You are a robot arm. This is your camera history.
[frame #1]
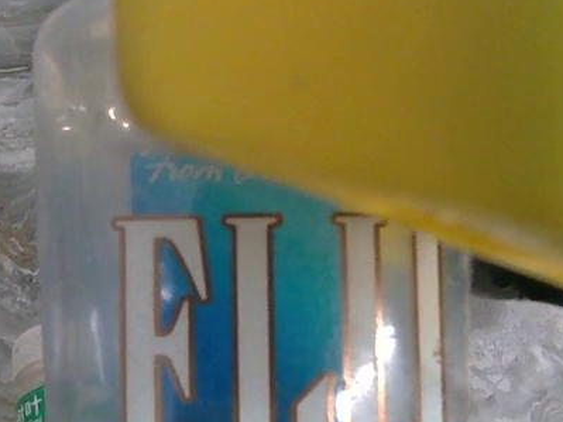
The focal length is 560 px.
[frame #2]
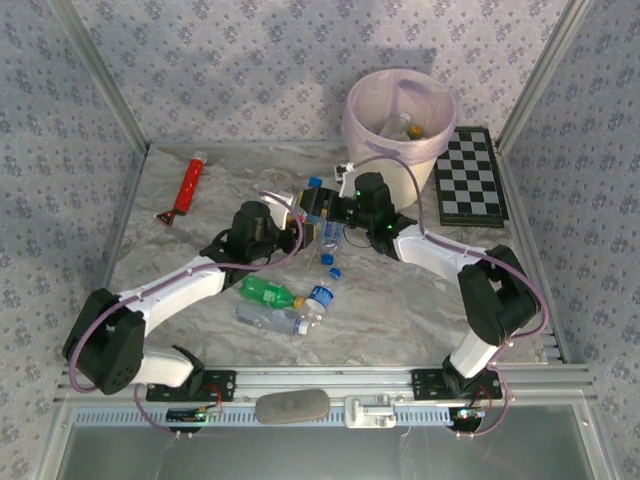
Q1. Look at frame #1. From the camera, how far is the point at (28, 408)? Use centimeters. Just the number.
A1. 20.2

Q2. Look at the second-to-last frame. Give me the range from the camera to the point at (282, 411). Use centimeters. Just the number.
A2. 5.0

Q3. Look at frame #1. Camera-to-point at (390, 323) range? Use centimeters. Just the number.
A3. 5.3

